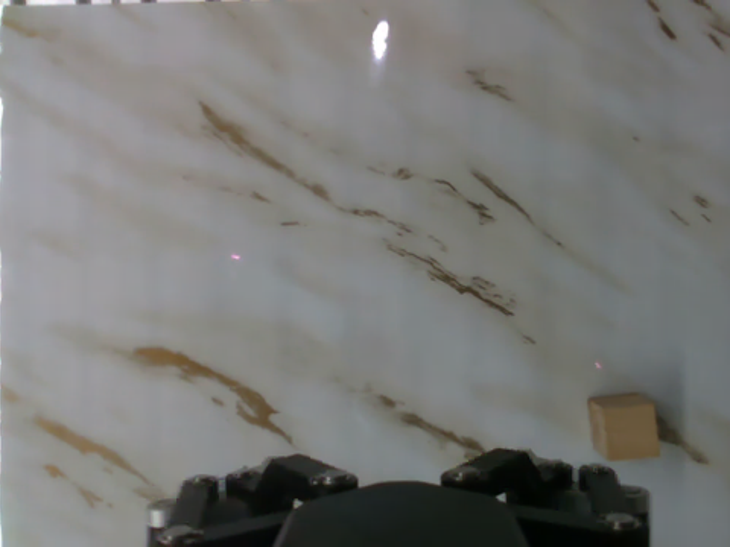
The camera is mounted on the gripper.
Input: What's the distance from my viewpoint to the surface at (198, 180)?
A) 3 inches
B) 5 inches
C) 9 inches
D) 17 inches
Output: D) 17 inches
Input: How far are the surface at (119, 254) and the surface at (498, 344) from each other?
A) 9 inches
B) 2 inches
C) 4 inches
Output: A) 9 inches
Input: I need to know: is the surface at (119, 254) over 8 inches from the camera?
A) No
B) Yes
Output: B) Yes
Input: Can you measure the surface at (663, 38) to the surface at (119, 456)?
A) 36 inches
B) 78 inches
C) 171 inches
D) 16 inches
Output: D) 16 inches
